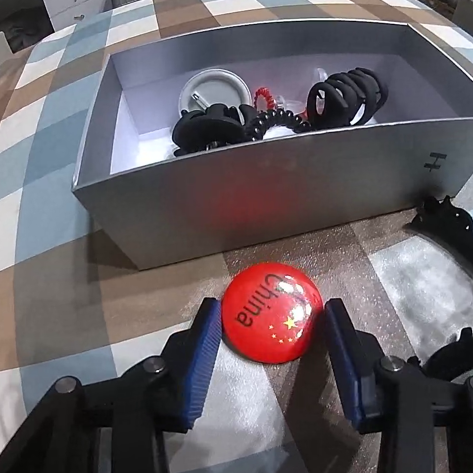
[request] the red badge at <269, 317> how wide
[reply] 4.0 centimetres.
[request] Okay, the checked counter at <23, 170> versus the grey box at <272, 211>: which one's closer to the camera?
[reply] The grey box.
